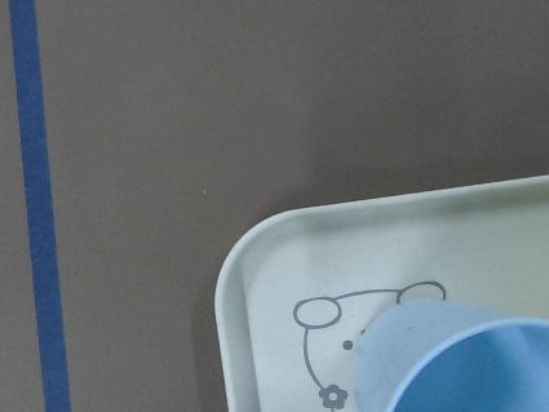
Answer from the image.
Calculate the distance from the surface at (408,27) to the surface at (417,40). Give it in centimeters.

0.6 centimeters

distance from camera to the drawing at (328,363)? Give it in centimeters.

23.7 centimeters

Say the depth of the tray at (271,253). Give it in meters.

0.233 meters

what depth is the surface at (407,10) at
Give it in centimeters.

23.8 centimeters

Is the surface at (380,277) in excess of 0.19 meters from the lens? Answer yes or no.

yes

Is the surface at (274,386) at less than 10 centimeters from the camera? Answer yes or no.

no

